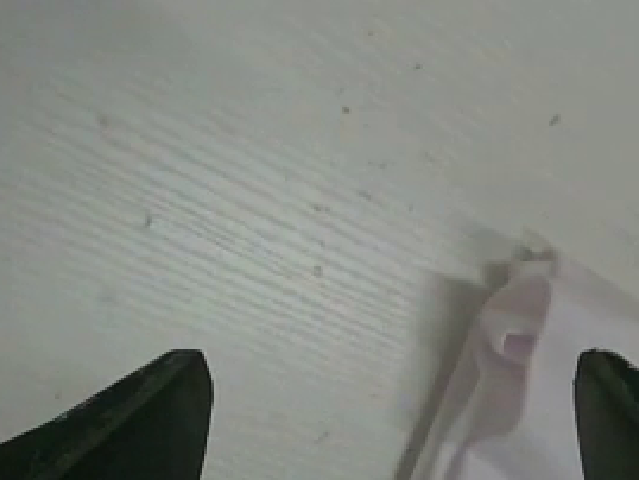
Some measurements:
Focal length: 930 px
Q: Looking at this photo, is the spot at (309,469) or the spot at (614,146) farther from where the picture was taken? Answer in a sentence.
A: Between the spot at (309,469) and the spot at (614,146), the object deeper in the scene is the spot at (614,146).
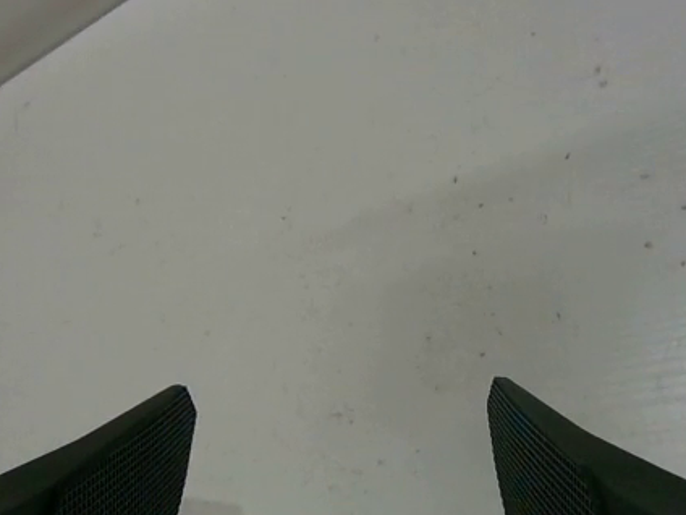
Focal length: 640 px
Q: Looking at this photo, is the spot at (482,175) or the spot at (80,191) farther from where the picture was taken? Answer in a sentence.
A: Between the spot at (482,175) and the spot at (80,191), the object deeper in the scene is the spot at (80,191).
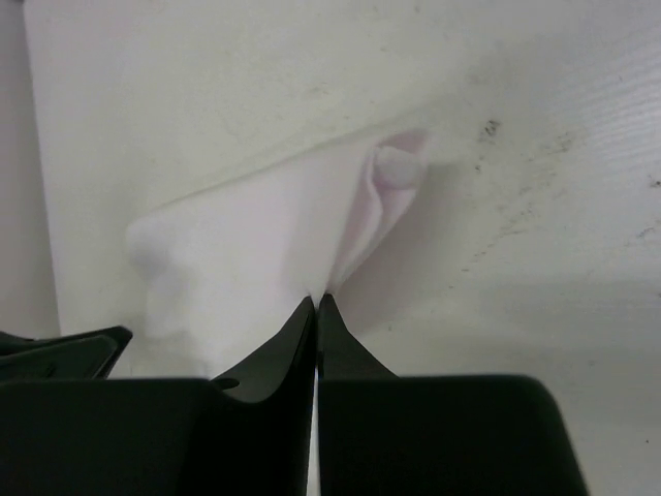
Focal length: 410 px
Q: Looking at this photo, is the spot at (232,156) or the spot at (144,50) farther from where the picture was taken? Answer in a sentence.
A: Between the spot at (232,156) and the spot at (144,50), the object deeper in the scene is the spot at (144,50).
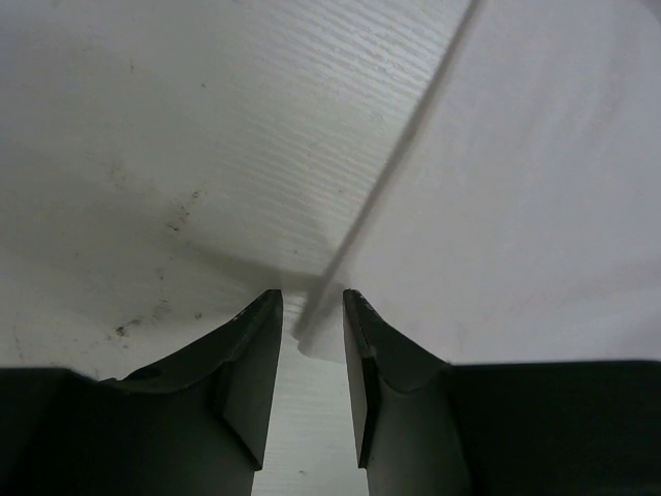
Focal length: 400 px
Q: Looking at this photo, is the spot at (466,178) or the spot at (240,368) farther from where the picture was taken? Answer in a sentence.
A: Between the spot at (466,178) and the spot at (240,368), the object deeper in the scene is the spot at (466,178).
